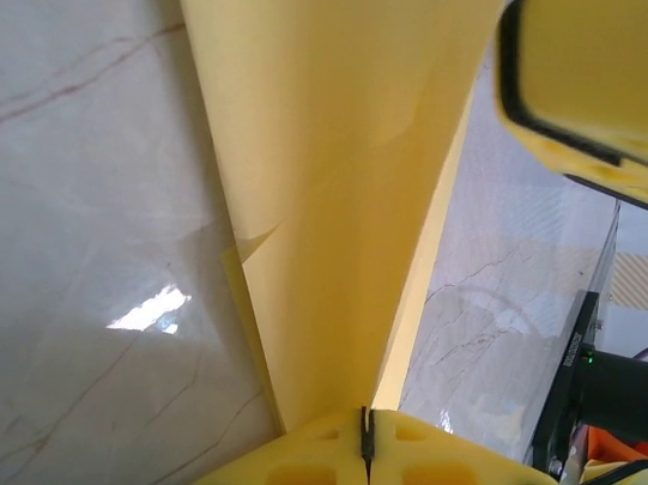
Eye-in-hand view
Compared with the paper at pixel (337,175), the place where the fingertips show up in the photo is lower.
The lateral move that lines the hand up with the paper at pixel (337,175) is 0.5 cm left.
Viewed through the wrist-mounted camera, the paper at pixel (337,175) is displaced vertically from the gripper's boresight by 5.1 cm up.
